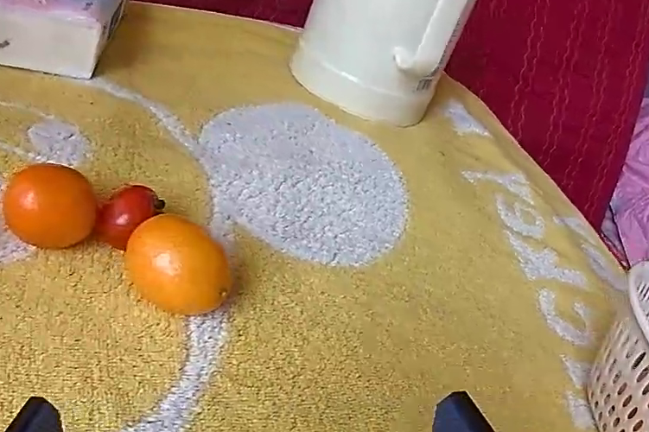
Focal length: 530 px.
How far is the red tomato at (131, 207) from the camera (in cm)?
23.1
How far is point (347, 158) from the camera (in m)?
0.336
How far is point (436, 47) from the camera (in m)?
0.330
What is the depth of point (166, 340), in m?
0.209
